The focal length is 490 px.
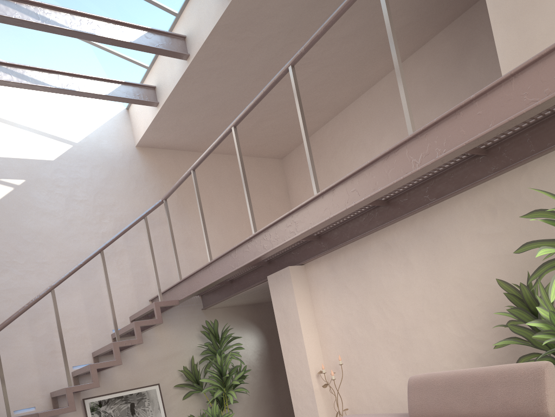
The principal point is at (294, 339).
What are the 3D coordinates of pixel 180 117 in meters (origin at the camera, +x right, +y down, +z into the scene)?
(-1.36, -2.68, 5.91)

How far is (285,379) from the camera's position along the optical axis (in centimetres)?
724

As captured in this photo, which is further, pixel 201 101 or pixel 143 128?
pixel 143 128

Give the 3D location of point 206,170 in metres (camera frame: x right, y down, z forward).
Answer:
(-1.25, -2.40, 6.97)

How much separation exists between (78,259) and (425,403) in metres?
4.75

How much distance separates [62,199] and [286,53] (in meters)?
3.05

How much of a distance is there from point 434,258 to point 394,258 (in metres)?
0.39

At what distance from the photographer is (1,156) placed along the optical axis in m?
5.50

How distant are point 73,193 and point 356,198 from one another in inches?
166

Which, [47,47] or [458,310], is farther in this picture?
[47,47]

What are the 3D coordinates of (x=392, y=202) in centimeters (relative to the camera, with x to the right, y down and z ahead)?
(75, -105, 376)

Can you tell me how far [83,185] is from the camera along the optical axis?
5.96m

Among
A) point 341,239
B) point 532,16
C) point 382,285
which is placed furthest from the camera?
point 341,239

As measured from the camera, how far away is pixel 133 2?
481cm

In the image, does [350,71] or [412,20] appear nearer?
[412,20]

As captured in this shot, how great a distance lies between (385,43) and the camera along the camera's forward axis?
17.3 feet

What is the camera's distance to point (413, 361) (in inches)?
151

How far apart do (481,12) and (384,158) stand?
323 centimetres

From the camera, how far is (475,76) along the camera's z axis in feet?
16.4

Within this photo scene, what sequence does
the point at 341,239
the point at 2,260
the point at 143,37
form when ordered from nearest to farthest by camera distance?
the point at 341,239 < the point at 143,37 < the point at 2,260

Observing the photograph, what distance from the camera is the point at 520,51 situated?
2948 mm

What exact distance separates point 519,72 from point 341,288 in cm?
239

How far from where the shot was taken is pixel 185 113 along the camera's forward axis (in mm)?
5856
